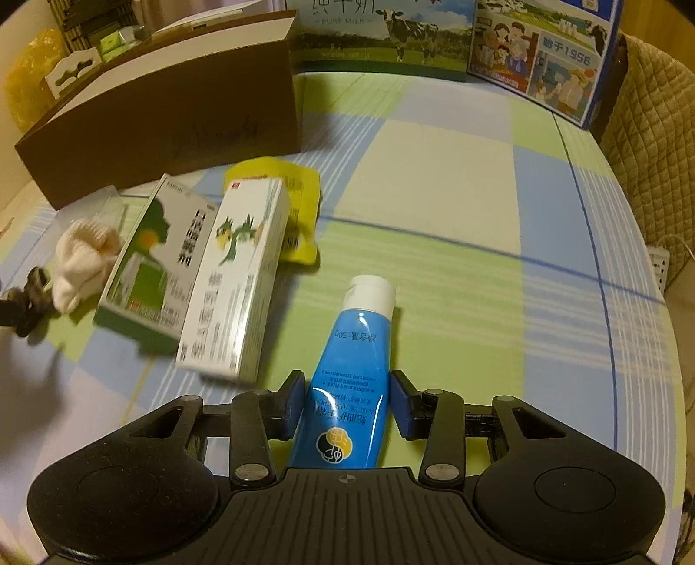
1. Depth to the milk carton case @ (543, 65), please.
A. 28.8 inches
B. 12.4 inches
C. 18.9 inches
B.
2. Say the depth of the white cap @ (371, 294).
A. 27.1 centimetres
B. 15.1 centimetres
B.
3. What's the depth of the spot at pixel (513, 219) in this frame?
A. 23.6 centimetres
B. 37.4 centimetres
A.
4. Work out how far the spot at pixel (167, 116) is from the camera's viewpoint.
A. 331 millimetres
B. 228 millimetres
B.
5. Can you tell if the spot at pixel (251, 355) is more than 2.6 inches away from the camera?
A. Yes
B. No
A.
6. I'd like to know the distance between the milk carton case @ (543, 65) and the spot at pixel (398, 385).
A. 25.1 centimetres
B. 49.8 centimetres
B.
